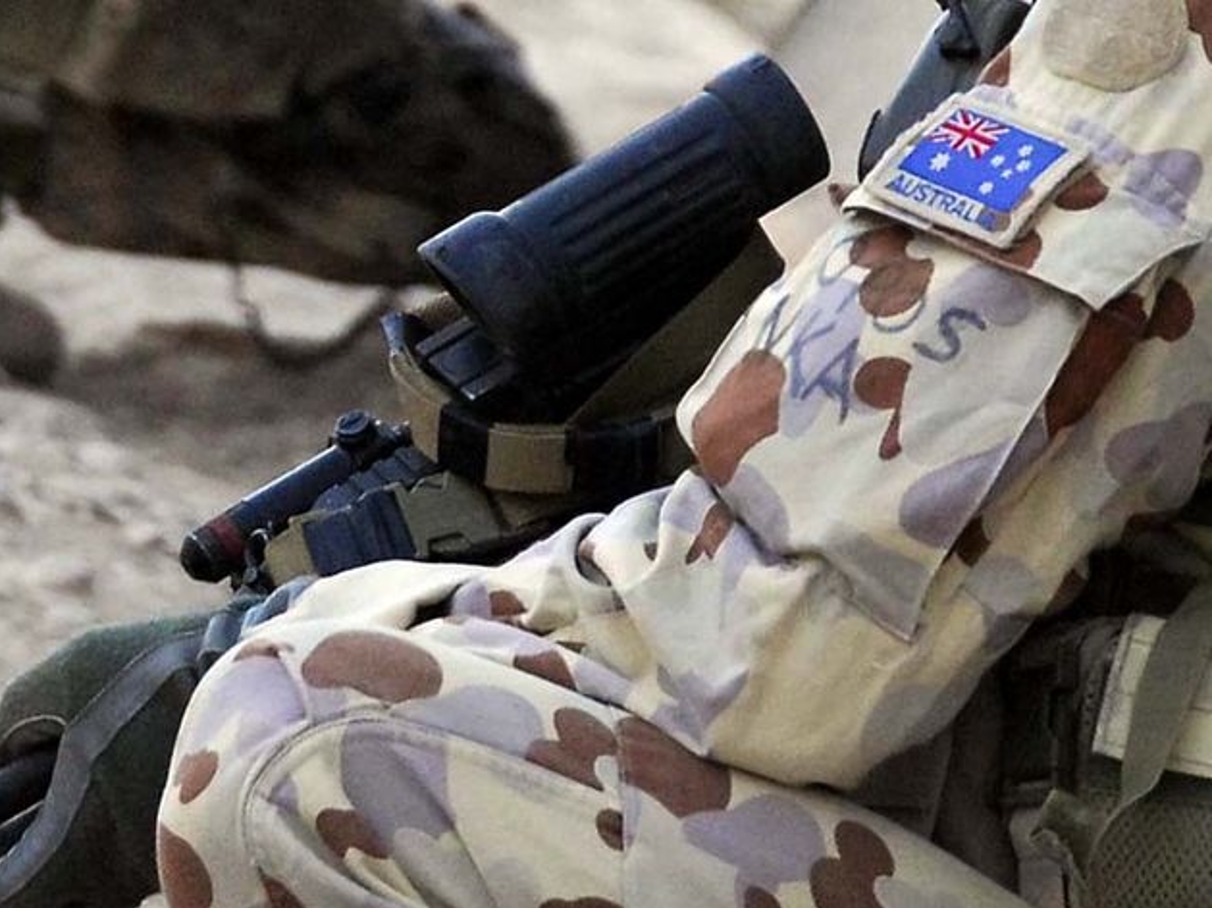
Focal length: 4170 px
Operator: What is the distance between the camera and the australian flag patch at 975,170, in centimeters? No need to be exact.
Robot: 139 cm
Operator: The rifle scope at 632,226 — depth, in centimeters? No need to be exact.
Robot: 162 cm
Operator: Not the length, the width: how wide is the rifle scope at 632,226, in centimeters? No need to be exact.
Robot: 7 cm
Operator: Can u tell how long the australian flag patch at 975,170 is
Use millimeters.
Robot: 73 mm
